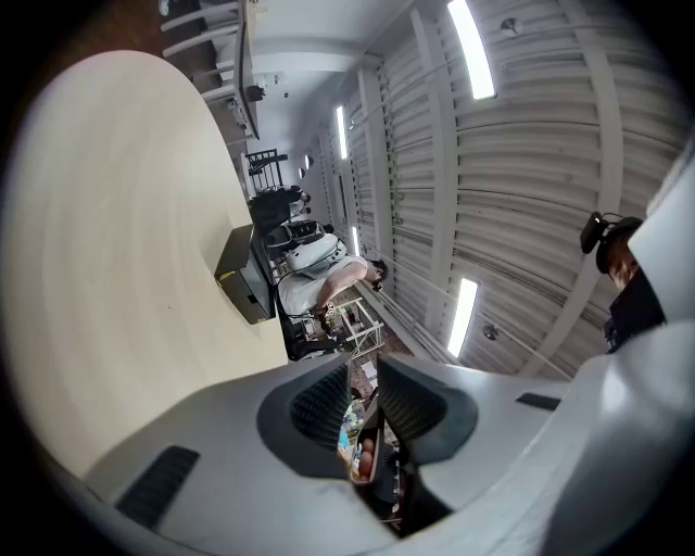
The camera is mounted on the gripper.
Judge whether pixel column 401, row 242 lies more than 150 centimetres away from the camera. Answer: yep
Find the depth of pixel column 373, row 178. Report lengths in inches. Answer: 111.1
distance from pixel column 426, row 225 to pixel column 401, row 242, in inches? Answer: 30.4
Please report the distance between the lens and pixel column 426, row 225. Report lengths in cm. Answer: 247.8
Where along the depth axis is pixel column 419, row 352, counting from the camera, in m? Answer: 2.830
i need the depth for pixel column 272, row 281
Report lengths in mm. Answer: 550
